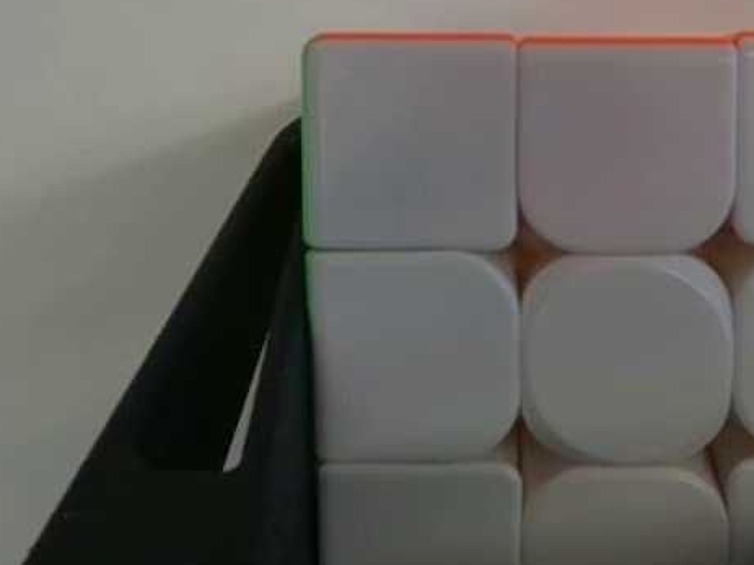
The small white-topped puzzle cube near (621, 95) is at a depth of ten centimetres.
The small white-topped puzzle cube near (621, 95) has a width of two centimetres.
